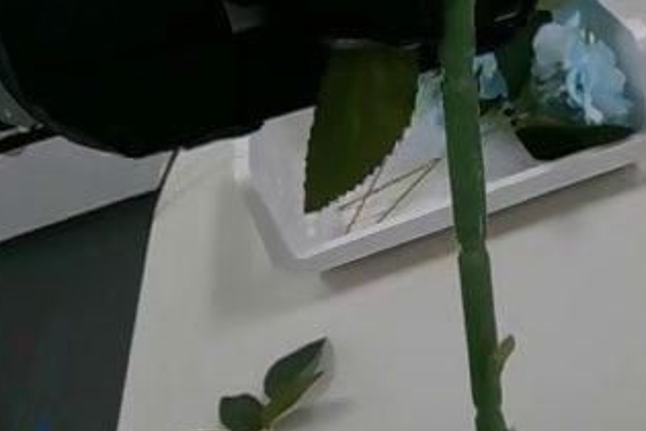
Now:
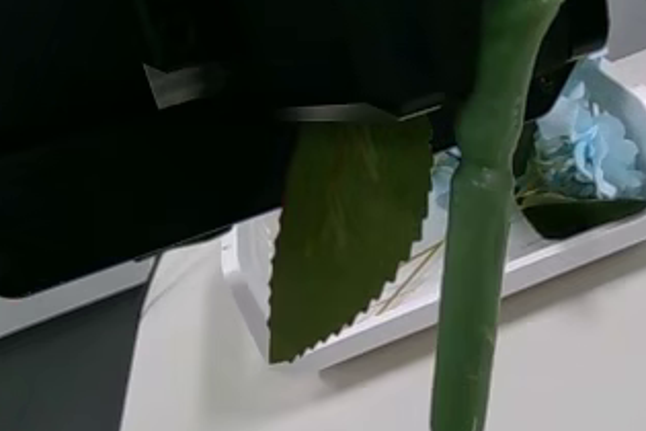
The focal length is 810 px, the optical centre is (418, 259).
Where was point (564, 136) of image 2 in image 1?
[559, 63]
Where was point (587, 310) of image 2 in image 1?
[570, 227]
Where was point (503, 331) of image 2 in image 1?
[492, 243]
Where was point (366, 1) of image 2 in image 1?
out of view
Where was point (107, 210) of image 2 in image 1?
[199, 100]
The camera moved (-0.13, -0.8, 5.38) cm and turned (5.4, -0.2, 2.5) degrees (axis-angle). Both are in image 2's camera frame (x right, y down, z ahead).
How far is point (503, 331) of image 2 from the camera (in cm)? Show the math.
Same point in image 1: (492, 243)
Lens distortion: small
Without the rotation = (492, 243) rotated by (-5.4, 0.2, -2.5) degrees = (496, 316)
Shift in y = 316 - 331 = -15 px
Pixels from centre = 316 - 259 = 57 px
Depth = (focal length * move down - pixels from centre * move ahead) / shift = (810 * (-0.8) - 57 * 5.38) / (-15) = (-648 - 306.66) / (-15) = -954.66 / (-15) = 63.6 cm
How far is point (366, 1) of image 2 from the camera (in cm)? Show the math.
Same point in image 1: out of view, so can't triangulate
Depth ≈ 7.8 cm
